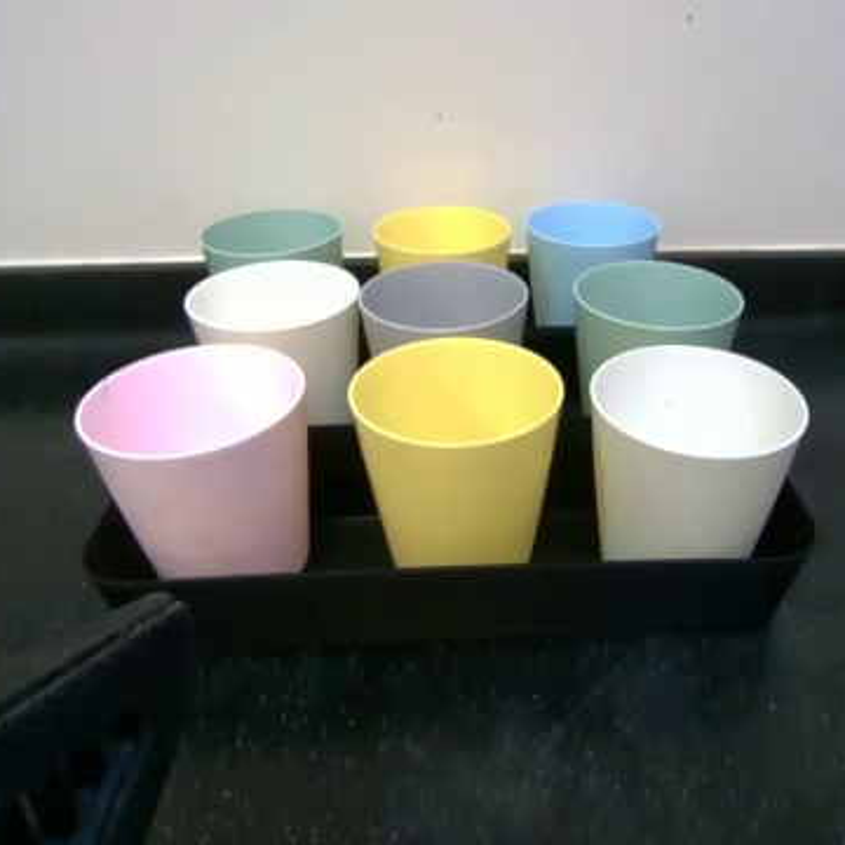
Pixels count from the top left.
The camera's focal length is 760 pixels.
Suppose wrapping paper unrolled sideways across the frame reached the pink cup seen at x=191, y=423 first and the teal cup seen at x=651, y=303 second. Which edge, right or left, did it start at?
Left.
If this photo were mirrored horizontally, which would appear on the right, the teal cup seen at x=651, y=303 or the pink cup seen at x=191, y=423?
The pink cup.
